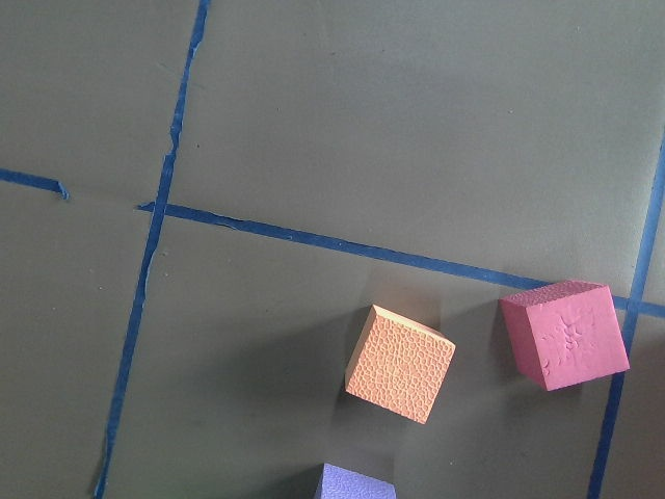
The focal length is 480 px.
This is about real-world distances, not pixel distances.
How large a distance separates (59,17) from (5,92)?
79 millimetres

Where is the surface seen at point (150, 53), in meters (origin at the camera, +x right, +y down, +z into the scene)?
(-0.155, -0.164, 0.404)

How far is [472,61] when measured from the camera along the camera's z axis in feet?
1.296

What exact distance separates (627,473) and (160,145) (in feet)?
1.538

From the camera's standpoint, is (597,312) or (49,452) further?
(49,452)

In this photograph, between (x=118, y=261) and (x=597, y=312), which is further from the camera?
(x=118, y=261)

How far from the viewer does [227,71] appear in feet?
1.318

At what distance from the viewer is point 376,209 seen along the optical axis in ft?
1.302

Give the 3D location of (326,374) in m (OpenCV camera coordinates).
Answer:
(-0.006, 0.105, 0.396)

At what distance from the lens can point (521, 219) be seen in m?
0.393

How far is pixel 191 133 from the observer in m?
0.402

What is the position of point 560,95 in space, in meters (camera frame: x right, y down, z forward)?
(0.185, -0.125, 0.392)

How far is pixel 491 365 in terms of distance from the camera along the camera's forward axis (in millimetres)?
392

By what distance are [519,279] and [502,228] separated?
0.143 ft

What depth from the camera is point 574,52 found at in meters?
0.392

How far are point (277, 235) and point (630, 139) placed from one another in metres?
0.298

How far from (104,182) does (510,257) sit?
34.3 centimetres

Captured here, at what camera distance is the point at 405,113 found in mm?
397

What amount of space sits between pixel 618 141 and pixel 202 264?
1.169 feet

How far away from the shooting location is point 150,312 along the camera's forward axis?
15.82 inches
